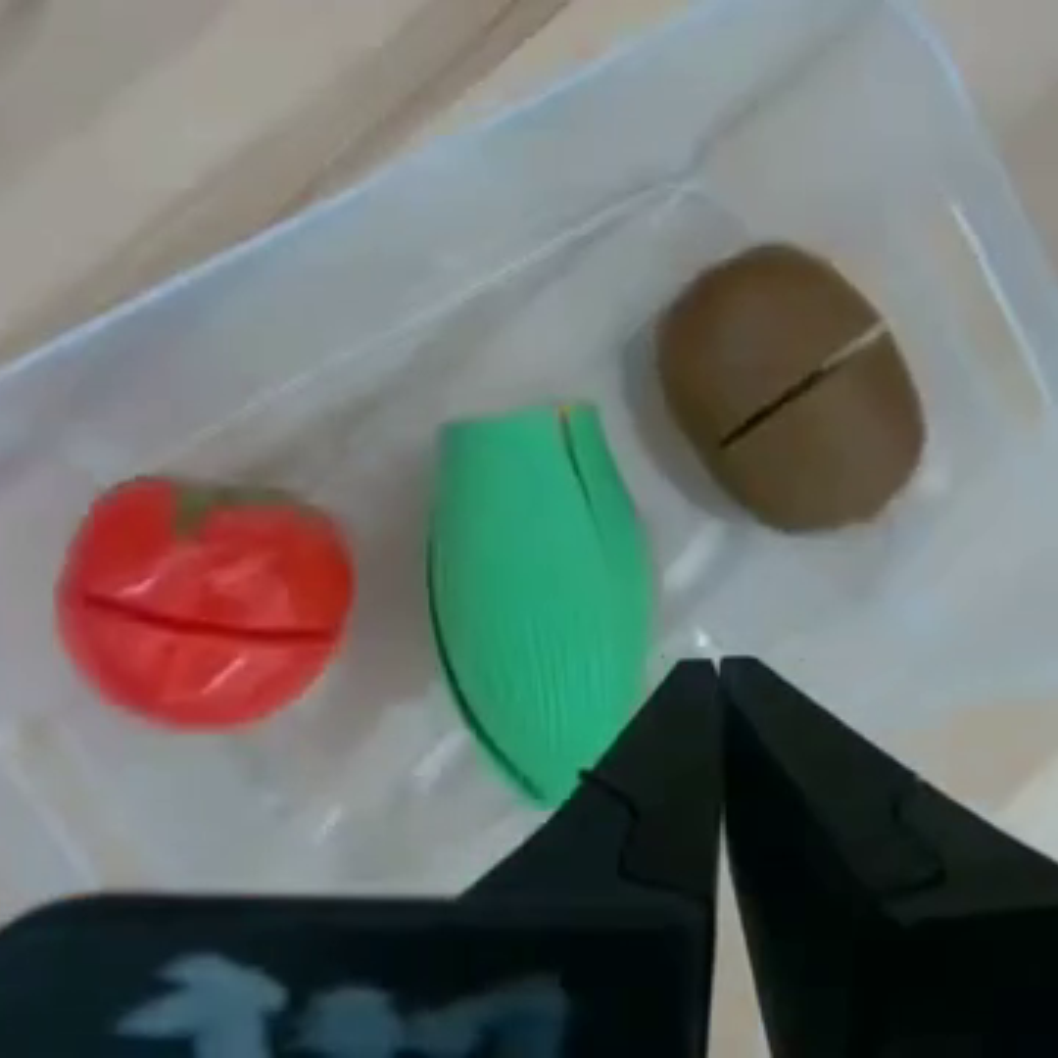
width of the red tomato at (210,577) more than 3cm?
Yes.

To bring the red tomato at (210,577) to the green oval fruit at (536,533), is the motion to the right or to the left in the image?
Right.

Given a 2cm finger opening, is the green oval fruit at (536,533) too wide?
Yes.

